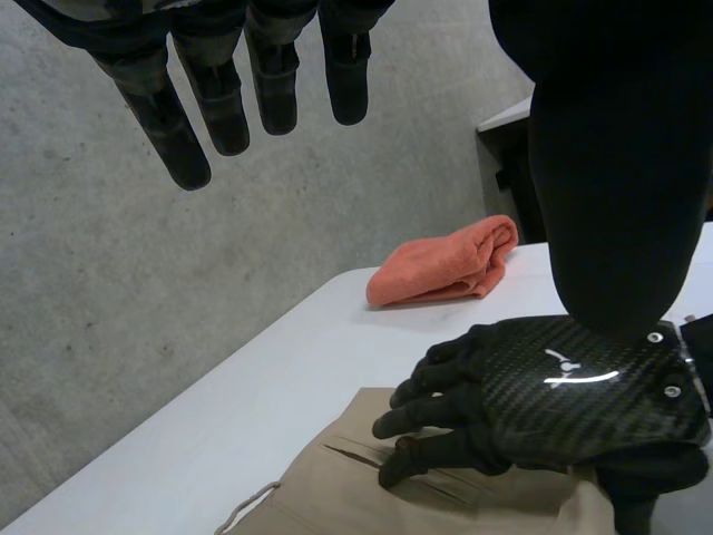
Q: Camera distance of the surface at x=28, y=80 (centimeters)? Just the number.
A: 59.0
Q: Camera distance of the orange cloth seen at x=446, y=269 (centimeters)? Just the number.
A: 61.3
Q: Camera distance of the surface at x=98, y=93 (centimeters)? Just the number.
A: 65.6
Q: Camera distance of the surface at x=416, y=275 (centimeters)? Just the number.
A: 64.7
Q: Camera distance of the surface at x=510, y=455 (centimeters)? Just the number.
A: 21.2
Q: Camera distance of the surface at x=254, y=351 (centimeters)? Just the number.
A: 75.8
